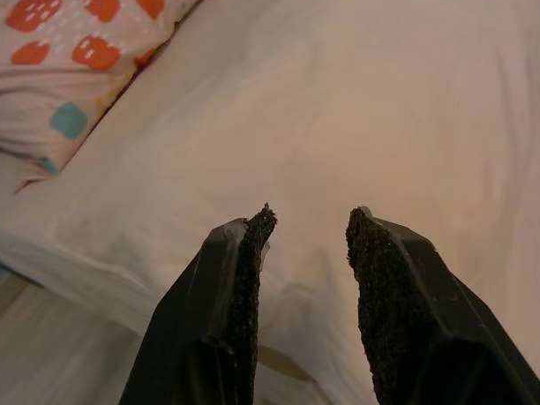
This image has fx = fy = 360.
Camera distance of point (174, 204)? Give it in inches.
10.9 in
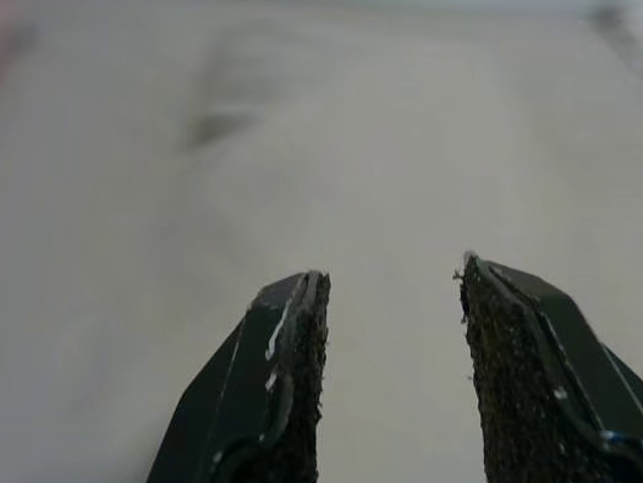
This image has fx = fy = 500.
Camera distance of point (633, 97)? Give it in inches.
29.1 in
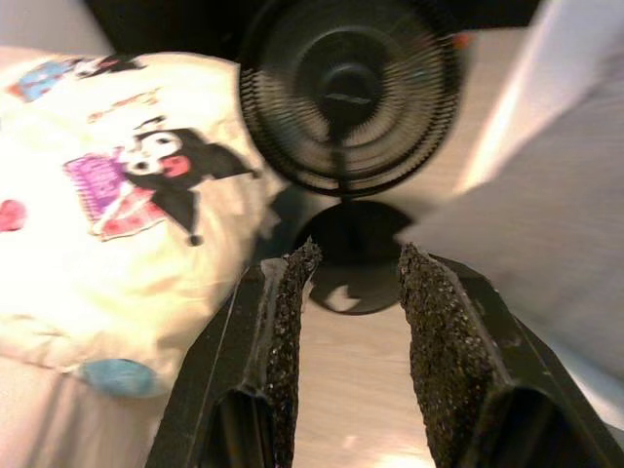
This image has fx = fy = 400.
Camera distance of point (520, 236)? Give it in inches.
13.3 in
